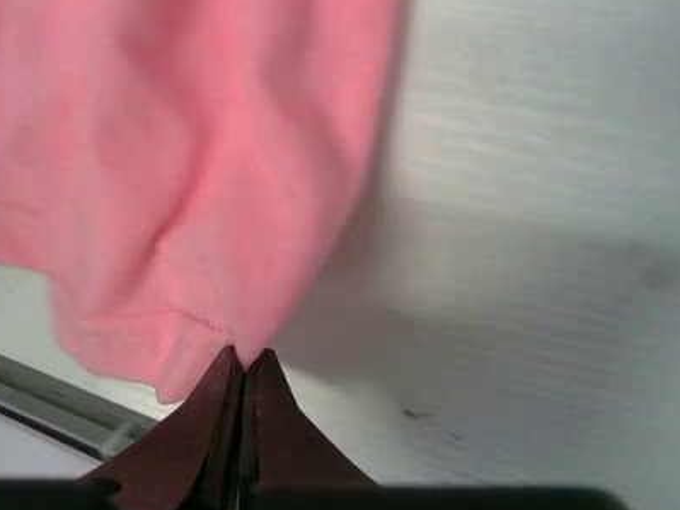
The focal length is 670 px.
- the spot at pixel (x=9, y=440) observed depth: 284 millimeters
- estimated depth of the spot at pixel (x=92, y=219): 175 millimeters
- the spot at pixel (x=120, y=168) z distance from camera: 167 millimeters
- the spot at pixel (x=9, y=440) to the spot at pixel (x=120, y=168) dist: 183 millimeters
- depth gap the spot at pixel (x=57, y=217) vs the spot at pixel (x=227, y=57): 34 millimeters
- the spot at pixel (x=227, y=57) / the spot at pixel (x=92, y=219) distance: 58 millimeters
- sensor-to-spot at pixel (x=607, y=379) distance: 151 millimeters
